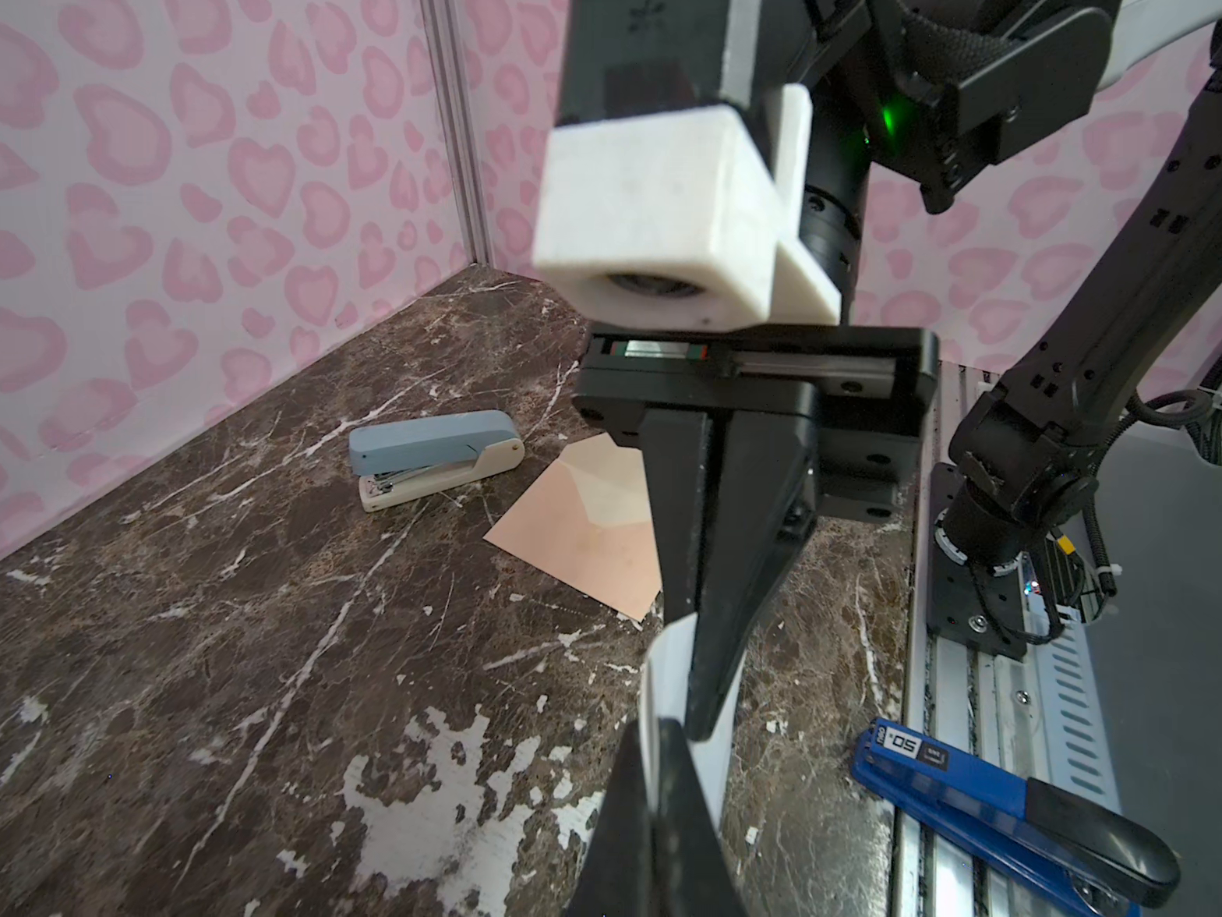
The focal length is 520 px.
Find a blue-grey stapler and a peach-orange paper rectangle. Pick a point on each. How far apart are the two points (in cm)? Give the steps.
Blue-grey stapler: at (422, 457), depth ≈ 47.4 cm
Peach-orange paper rectangle: at (578, 529), depth ≈ 47.9 cm
Offset across the image ≈ 15.3 cm
Depth offset = 47.9 - 47.4 = 0.5 cm
Straight-line distance = √(offset across the image² + depth offset²) = √(15.3² + 0.5²) = 15.3 cm
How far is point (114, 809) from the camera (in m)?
0.315
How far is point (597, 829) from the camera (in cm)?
6.8
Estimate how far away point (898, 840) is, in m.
0.320
